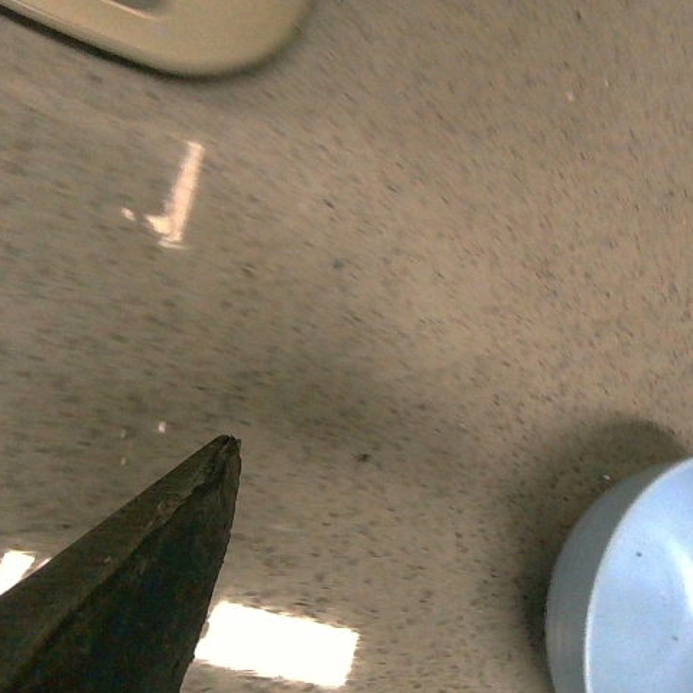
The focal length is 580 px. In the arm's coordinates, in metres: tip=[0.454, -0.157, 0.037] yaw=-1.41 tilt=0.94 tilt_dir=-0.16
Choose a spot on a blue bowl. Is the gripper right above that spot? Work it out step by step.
Blue bowl: at (648, 612)
Where the gripper would land: (307, 508)
Gap right in the picture ~ 0.156 m
Gap up in the picture ~ -0.037 m
Picture right, in the arm's axes = (cos(yaw), sin(yaw)) = (cos(-1.41), sin(-1.41)) = (0.160, -0.987)
Picture up, in the arm's axes = (-sin(yaw), cos(yaw)) = (0.987, 0.160)
Move = gap right * picture right + gap up * picture up = 0.156 * (0.160, -0.987) + (-0.037) * (0.987, 0.160) = (-0.012, -0.160) m
New position = tip + move = (0.454, -0.157) + (-0.012, -0.160) = (0.442, -0.317) m
Distance to move = sqrt((-0.012)**2 + (-0.160)**2) = 0.160 m
Lined up (within 0.02 m)? 0.160 >= 0.02, so no
